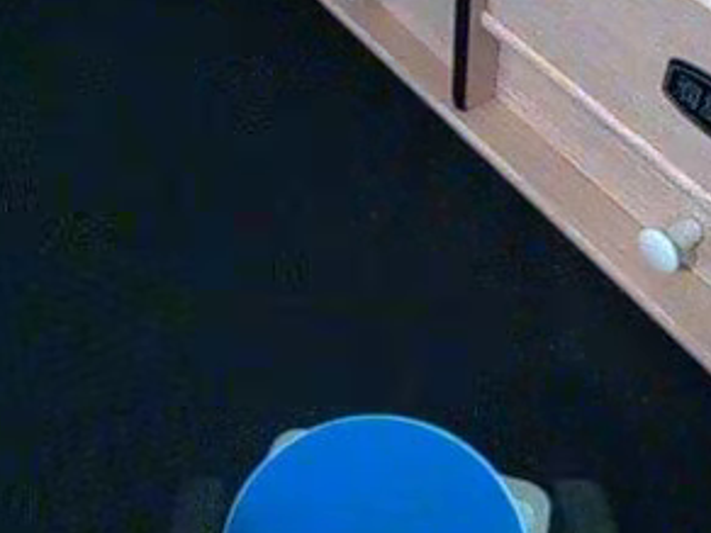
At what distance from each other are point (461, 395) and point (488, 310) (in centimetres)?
2.7

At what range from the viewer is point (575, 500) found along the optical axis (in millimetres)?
171

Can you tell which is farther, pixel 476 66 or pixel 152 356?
pixel 476 66

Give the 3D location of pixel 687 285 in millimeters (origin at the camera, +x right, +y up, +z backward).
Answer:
(87, -5, -251)

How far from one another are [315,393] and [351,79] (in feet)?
0.377

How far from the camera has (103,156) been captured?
11.74 inches

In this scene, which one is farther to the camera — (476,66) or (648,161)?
(476,66)

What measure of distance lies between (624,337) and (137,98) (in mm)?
171

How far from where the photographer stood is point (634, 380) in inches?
9.67

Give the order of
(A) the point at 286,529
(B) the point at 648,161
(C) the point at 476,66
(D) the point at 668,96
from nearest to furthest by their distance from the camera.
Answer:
(A) the point at 286,529 → (D) the point at 668,96 → (B) the point at 648,161 → (C) the point at 476,66

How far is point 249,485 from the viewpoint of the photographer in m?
0.178

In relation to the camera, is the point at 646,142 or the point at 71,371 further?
the point at 71,371

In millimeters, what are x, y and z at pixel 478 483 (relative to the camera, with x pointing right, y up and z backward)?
(22, -38, -173)

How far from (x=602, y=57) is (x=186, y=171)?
13.0 cm

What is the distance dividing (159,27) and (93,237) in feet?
0.303

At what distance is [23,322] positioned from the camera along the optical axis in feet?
0.866

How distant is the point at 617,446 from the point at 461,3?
4.90 inches

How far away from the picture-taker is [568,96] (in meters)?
0.248

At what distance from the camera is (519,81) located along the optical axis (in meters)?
0.277

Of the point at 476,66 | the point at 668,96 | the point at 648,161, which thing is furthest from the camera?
the point at 476,66

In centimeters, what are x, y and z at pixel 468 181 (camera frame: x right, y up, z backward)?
(3.4, 2.6, -28.5)

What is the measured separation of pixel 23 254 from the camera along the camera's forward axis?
0.912ft

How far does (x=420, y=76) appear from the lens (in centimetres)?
30.4
